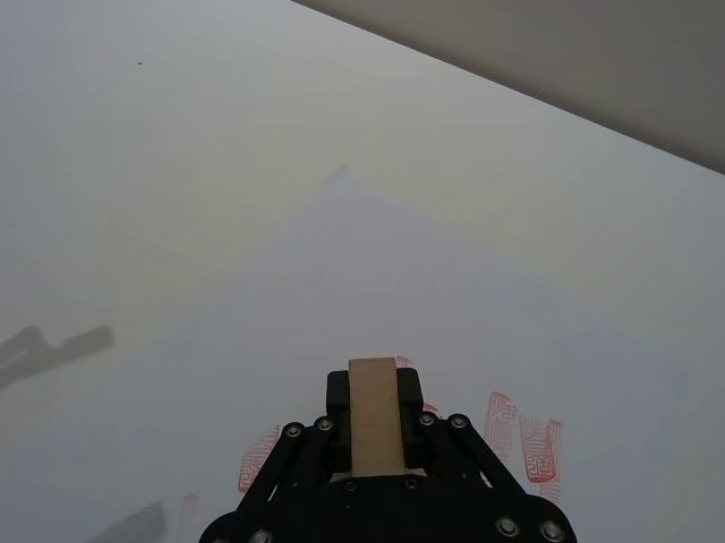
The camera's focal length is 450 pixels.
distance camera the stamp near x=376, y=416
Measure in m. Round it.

Roughly 0.15 m

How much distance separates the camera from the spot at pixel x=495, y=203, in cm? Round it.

Roughly 24 cm

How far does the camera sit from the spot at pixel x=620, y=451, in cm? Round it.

Roughly 18 cm

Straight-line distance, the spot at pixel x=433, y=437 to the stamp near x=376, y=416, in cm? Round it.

Roughly 2 cm

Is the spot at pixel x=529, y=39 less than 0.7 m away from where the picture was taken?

Yep

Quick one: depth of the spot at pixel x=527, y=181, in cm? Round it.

Roughly 25 cm

